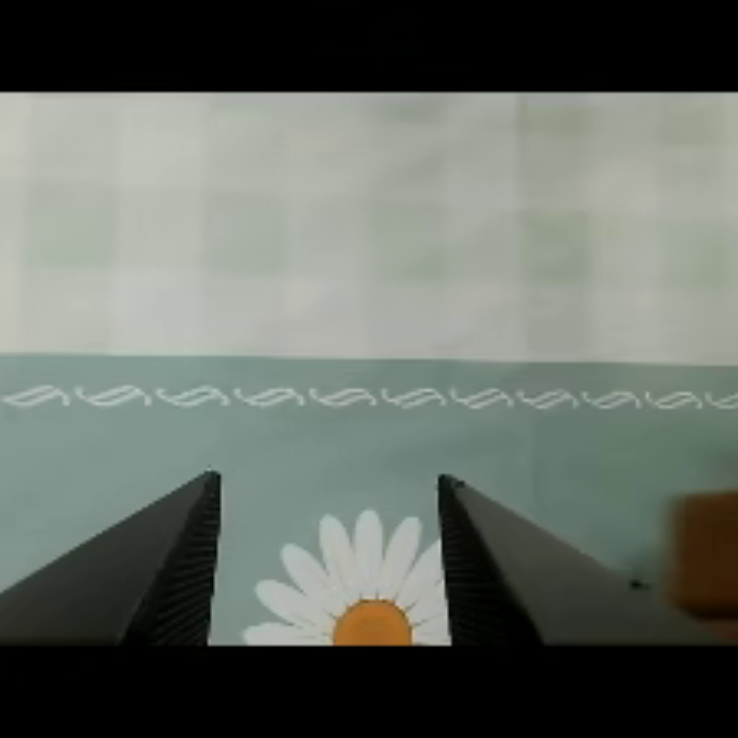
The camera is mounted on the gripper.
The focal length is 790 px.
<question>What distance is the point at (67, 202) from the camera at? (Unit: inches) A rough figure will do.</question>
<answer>14 in</answer>
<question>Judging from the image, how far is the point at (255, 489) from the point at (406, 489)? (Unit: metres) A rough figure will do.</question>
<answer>0.07 m</answer>
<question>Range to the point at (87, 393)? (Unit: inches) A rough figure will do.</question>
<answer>14 in</answer>
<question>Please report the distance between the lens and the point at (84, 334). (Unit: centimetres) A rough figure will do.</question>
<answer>35 cm</answer>
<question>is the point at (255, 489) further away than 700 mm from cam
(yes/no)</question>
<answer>No</answer>
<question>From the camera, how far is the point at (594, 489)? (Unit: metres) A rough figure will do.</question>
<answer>0.40 m</answer>
